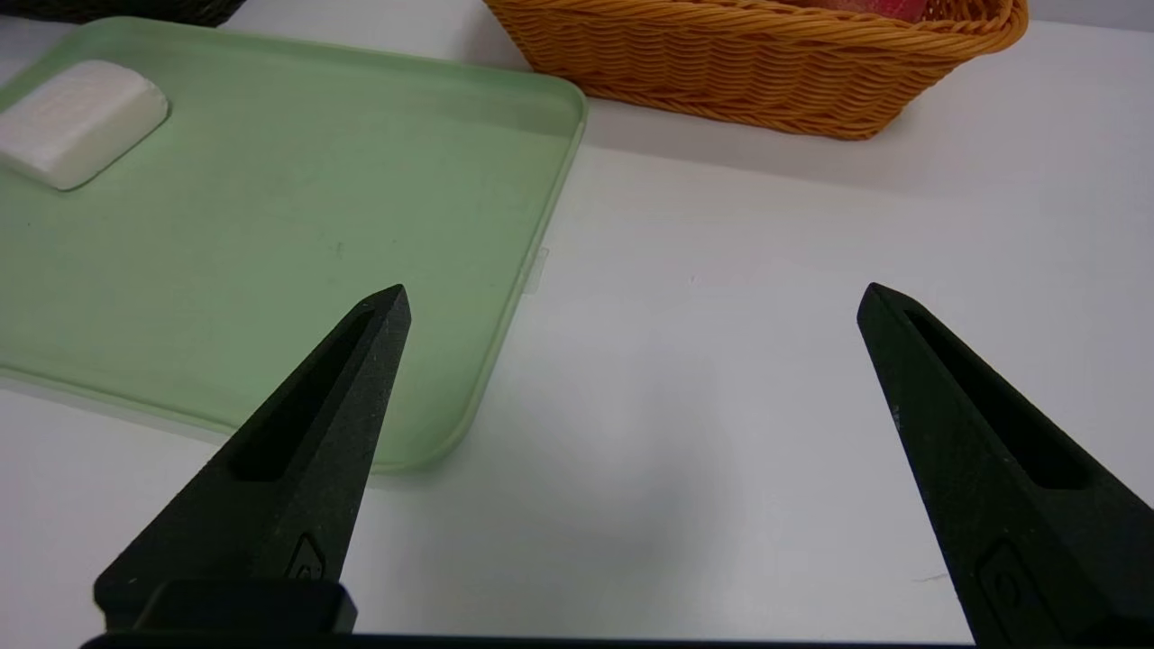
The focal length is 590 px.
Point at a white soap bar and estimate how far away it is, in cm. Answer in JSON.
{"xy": [90, 114], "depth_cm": 33.6}
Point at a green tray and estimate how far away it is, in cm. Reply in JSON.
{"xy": [346, 172], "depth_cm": 34.4}
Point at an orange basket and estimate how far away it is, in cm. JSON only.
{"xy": [779, 66], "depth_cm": 30.8}
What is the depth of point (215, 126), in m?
0.369
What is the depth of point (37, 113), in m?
0.338
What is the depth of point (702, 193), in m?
0.332
